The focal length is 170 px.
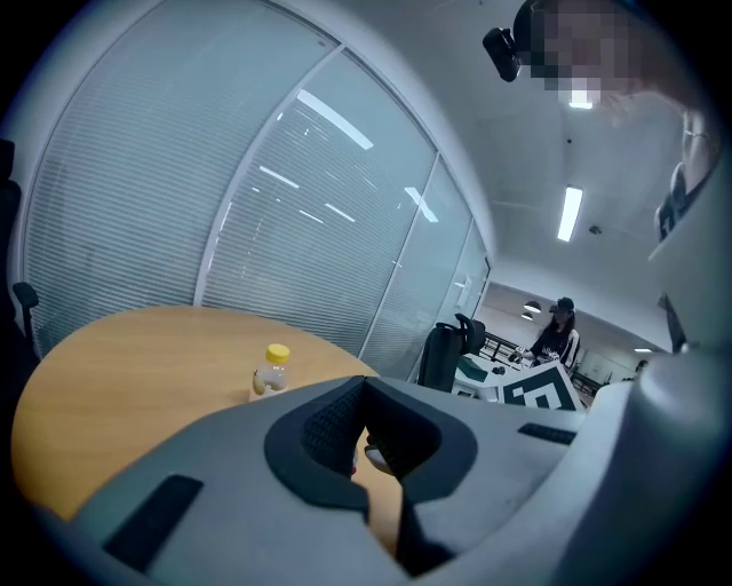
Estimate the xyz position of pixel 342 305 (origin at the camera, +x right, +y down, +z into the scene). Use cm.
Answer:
(-15.3, 7.7, 111.7)

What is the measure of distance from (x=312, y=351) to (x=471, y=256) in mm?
2549

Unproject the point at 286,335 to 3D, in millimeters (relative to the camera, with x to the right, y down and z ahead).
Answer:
(-354, 191, 719)

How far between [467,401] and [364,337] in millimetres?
1322

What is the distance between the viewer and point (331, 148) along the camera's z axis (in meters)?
0.739

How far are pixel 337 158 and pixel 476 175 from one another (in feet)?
6.798

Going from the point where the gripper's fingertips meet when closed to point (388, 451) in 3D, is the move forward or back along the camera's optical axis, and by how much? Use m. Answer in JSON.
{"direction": "back", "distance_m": 0.037}

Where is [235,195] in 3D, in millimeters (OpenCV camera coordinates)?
(-555, -417, 570)

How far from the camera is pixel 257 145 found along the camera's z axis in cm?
53.6

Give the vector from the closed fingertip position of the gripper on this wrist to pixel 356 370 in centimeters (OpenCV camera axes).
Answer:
(-4.8, 26.3, 56.2)

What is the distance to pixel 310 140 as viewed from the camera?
2.182ft

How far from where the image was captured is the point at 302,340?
2.446 feet

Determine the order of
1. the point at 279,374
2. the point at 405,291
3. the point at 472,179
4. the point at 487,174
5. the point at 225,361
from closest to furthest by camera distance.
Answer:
the point at 279,374 → the point at 225,361 → the point at 405,291 → the point at 472,179 → the point at 487,174

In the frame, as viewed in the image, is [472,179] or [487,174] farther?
[487,174]

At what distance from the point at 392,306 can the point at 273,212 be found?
1.094 metres

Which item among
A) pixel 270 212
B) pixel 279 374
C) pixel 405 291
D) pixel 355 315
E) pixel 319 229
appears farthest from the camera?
pixel 405 291

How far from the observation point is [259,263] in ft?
2.406

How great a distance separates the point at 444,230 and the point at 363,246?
1035mm

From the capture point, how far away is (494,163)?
191.9 centimetres

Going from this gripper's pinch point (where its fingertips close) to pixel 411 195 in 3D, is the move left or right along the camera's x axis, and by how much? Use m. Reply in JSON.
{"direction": "right", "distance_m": 0.335}

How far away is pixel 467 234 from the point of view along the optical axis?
1985mm

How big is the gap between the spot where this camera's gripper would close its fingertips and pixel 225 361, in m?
0.517

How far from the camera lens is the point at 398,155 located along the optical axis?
1001 millimetres

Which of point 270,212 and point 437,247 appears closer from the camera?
point 270,212

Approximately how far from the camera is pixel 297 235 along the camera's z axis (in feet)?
2.643

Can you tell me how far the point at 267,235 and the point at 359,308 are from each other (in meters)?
0.756

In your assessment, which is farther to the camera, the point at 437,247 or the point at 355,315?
the point at 437,247
